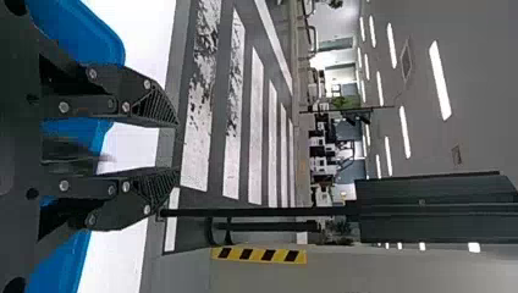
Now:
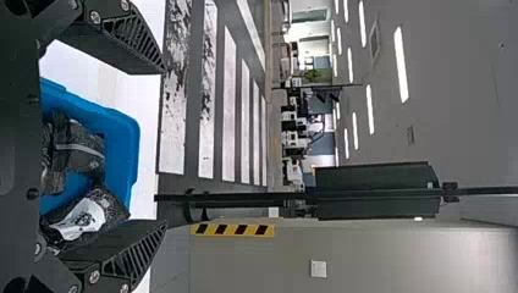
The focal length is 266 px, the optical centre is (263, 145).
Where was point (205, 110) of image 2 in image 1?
[232, 126]
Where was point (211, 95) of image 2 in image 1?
[238, 112]
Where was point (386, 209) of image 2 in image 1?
[450, 229]
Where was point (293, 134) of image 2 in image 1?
[322, 160]
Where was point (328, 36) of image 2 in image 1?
[354, 63]
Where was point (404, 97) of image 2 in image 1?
[446, 113]
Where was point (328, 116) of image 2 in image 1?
[357, 143]
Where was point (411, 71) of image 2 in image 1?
[452, 85]
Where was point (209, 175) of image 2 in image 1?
[234, 195]
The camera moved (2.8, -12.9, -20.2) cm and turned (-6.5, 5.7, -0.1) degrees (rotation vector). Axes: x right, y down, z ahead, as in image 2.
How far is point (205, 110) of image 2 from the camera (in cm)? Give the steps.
Same point in image 1: (232, 126)
Lens distortion: small
Corrected for the turn = (232, 126) rotated by (6.5, -5.7, 0.1) degrees = (204, 95)
Disparity in y = 95 - 110 = -15 px
Pixels from centre = 95 - 145 = -50 px
Depth = (focal length * move down - pixels from centre * move ahead) / disparity = (266 * (-12.9) - (-50) * (-20.2)) / (-15) = (-3431.4 - 1010) / (-15) = -4441.4 / (-15) = 296.1 cm
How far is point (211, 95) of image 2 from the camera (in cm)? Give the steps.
Same point in image 1: (238, 112)
Lens distortion: small
Corrected for the turn = (238, 112) rotated by (6.5, -5.7, 0.1) degrees = (210, 80)
Disparity in y = 80 - 95 = -15 px
Pixels from centre = 80 - 145 = -65 px
Depth = (focal length * move down - pixels from centre * move ahead) / disparity = (266 * (-12.9) - (-65) * (-20.2)) / (-15) = (-3431.4 - 1313) / (-15) = -4744.4 / (-15) = 316.3 cm
